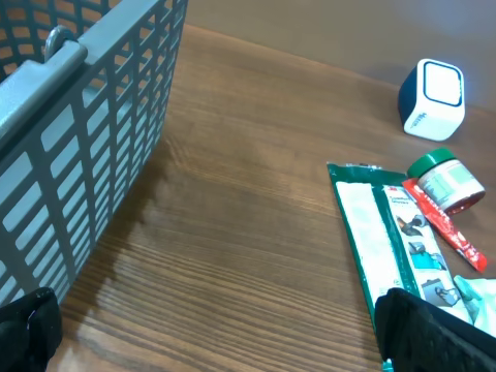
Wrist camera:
**Question:** If this image loads line by line from the top down, which of the green packet at pixel 377,238 or the scanner appears on screen first?
**Answer:** The scanner

**Question:** Of left or right, which half of the picture contains the scanner?
**Answer:** Right

